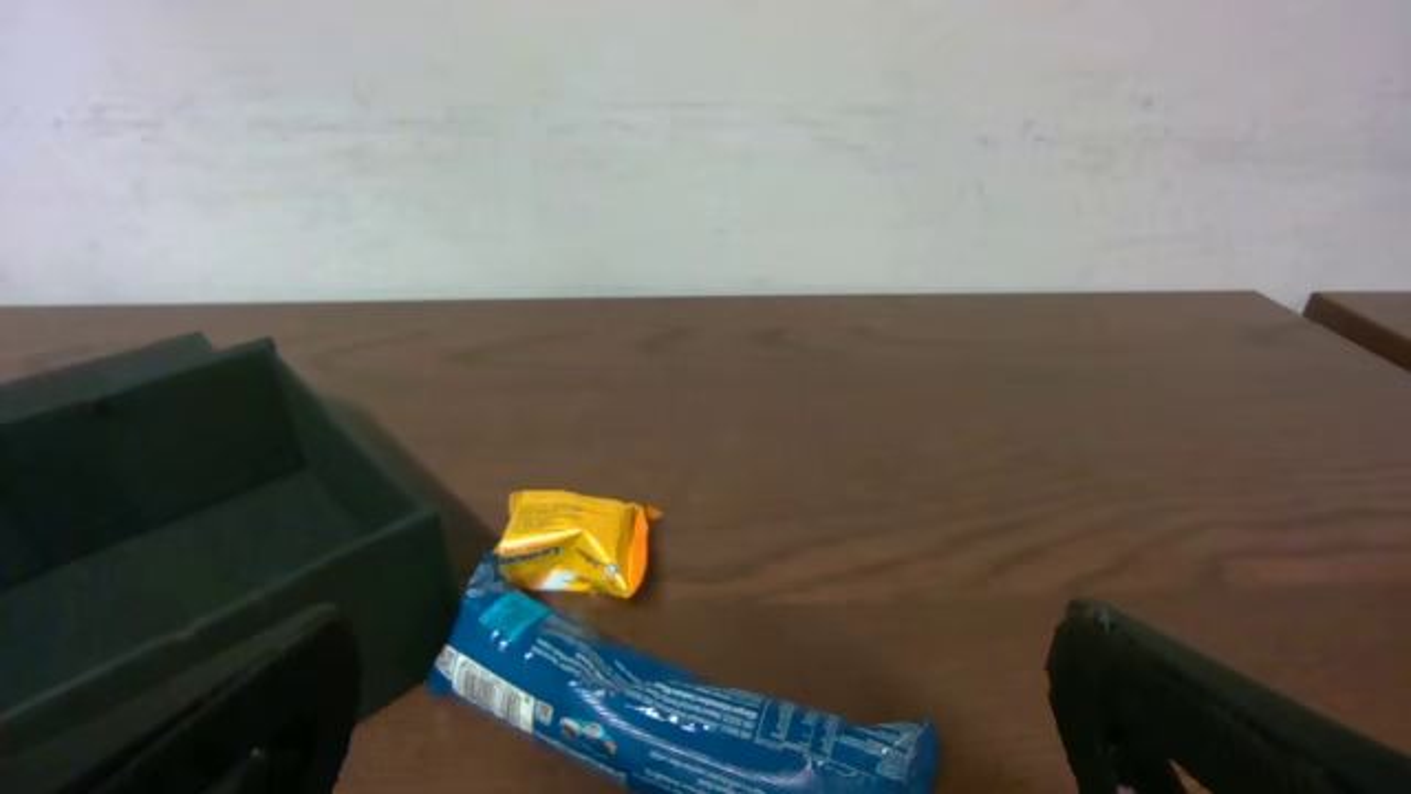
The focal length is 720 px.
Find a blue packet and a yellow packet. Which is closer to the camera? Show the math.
Blue packet: pixel (673, 735), depth ≈ 22.2 cm
Yellow packet: pixel (569, 550), depth ≈ 30.8 cm
Depths: 22.2 < 30.8
Closer: blue packet
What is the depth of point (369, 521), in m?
0.326
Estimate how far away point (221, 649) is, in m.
0.213
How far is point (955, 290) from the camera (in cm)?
62.4
